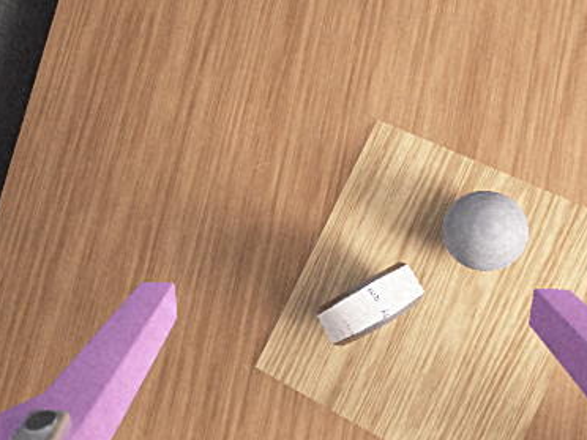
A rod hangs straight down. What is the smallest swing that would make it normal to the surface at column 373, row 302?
5 degrees

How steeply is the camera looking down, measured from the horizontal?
78 degrees

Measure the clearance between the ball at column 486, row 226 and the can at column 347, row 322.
3.6 centimetres

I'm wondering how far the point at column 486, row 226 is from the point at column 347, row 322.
12.9 centimetres

